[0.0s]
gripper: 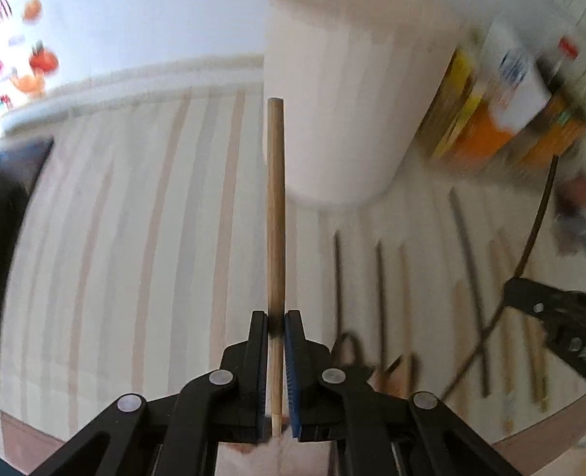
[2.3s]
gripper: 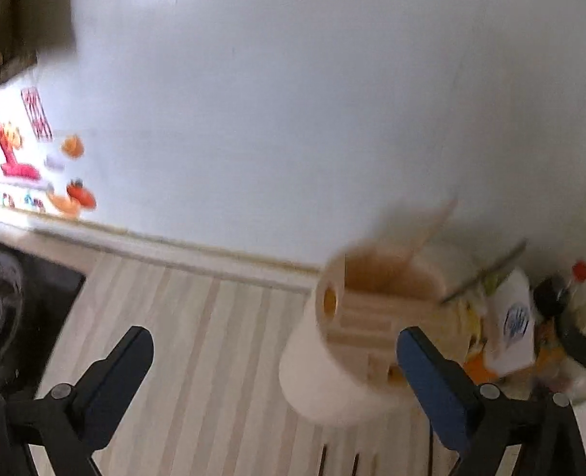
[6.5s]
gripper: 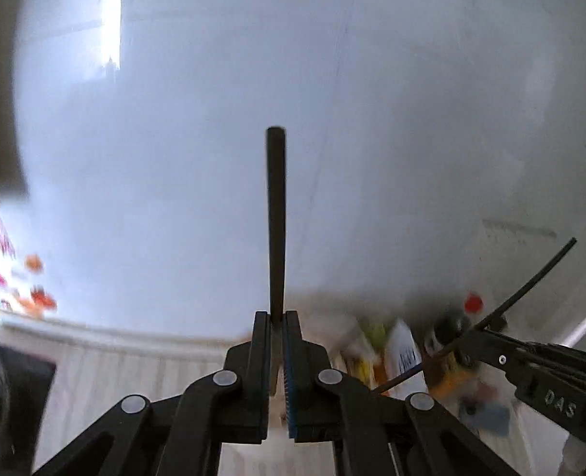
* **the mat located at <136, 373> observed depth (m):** 0.424
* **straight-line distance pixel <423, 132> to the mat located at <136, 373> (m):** 0.572
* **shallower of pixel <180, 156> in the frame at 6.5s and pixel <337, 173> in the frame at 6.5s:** pixel <180, 156> in the frame at 6.5s
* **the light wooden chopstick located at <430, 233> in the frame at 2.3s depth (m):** 0.339
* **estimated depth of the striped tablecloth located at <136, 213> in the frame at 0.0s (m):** 0.294
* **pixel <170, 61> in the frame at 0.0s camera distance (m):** 0.318
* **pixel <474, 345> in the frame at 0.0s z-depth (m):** 0.265
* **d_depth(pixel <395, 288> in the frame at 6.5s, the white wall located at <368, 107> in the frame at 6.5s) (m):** 0.194
